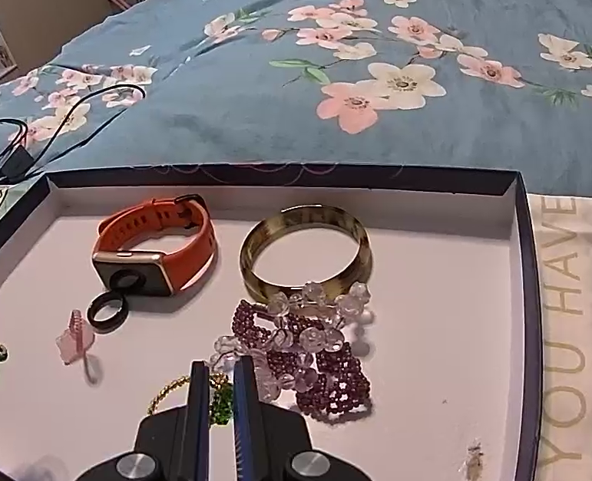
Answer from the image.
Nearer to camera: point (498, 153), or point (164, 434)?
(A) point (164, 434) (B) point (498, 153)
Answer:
A
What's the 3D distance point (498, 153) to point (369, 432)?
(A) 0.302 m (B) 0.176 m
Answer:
A
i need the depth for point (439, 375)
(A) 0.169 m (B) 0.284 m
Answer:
A
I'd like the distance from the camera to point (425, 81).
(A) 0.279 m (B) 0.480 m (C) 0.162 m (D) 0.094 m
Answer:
B
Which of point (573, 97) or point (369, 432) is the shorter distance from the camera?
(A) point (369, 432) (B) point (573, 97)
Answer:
A
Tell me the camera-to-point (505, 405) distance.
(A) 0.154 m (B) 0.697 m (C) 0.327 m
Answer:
A
